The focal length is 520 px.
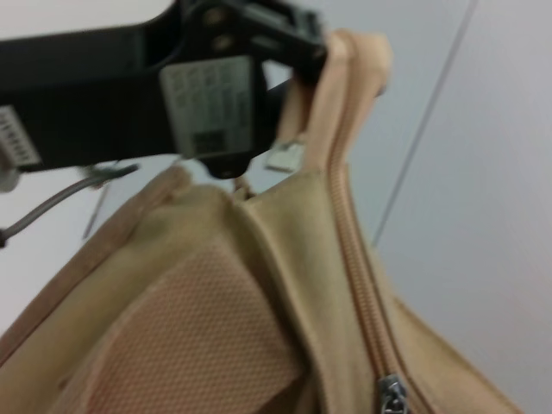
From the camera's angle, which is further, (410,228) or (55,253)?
(55,253)

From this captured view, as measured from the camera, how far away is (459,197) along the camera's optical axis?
1.678ft

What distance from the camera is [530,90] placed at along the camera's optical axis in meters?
0.500

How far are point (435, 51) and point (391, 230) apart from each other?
195 mm

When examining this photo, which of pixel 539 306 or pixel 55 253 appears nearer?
pixel 539 306

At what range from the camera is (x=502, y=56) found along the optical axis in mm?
519

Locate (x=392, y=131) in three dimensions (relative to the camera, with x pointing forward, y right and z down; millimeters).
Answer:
(559, 118, -82)

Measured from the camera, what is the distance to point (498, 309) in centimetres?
47.4

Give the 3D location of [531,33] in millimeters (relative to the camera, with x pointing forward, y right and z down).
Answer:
(509, 242, -169)

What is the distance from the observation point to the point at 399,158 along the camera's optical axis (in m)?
0.548

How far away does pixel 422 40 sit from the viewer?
22.17 inches

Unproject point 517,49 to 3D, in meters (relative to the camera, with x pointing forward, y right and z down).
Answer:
(0.513, 0.229, -0.155)

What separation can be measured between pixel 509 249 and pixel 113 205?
0.510 meters

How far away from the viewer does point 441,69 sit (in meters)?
0.546

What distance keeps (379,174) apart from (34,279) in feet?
1.560

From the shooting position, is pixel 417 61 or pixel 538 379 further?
pixel 417 61

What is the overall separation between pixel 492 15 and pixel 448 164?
15.7 cm

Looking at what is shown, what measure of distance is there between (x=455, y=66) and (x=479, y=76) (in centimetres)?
2.7

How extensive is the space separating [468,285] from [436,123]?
0.166 meters

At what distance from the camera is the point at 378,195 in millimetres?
550

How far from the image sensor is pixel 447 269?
0.502 meters

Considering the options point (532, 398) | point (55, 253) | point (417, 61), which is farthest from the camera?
point (55, 253)

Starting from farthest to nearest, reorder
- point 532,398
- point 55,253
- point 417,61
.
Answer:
point 55,253 → point 417,61 → point 532,398
